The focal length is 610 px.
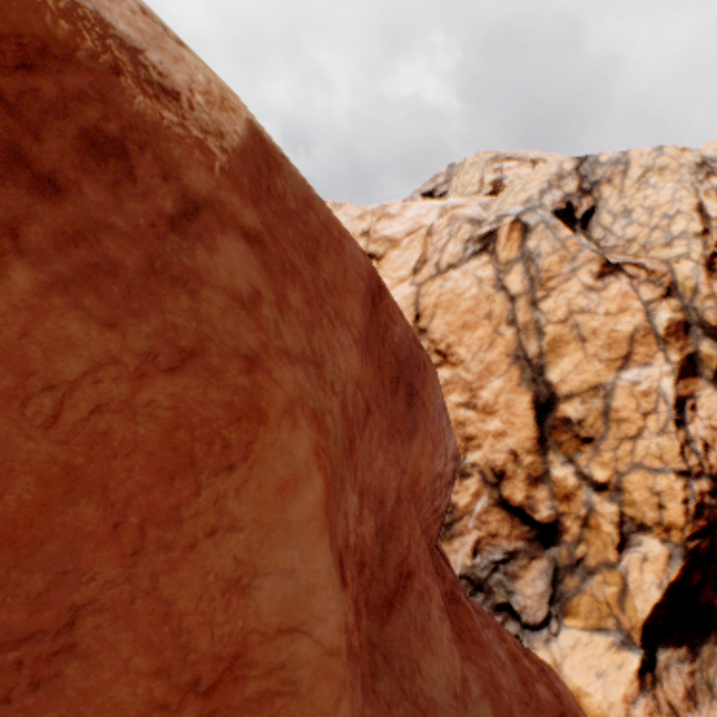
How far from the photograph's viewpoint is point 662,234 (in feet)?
67.5

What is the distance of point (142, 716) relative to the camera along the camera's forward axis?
150 centimetres

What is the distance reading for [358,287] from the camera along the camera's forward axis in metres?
3.18

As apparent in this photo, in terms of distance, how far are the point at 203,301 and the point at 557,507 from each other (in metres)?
19.7

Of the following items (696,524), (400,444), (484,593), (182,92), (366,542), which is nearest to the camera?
(182,92)

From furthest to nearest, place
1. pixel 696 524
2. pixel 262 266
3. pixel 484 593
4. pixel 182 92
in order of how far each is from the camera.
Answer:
pixel 484 593
pixel 696 524
pixel 182 92
pixel 262 266

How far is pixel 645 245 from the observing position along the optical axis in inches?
821

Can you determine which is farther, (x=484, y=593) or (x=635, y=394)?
(x=484, y=593)

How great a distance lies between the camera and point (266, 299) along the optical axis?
2.20 metres

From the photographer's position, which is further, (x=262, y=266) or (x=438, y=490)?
(x=438, y=490)

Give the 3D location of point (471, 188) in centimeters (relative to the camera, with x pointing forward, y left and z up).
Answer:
(6976, -1274, 1816)

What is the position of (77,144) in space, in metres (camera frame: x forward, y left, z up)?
(1.76, 0.70, 0.52)

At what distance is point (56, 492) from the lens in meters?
1.46

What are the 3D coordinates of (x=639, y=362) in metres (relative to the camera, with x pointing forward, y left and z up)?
(18.95, -9.07, -0.14)

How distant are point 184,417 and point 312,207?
5.41 ft

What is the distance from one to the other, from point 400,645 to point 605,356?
1828cm

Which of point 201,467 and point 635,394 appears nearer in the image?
point 201,467

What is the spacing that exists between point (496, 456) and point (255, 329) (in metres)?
19.9

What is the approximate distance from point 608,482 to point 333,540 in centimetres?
1869

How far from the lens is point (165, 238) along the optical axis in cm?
187

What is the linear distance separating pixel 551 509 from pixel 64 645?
793 inches

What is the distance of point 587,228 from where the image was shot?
22.3 meters

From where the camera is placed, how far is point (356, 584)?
2608mm
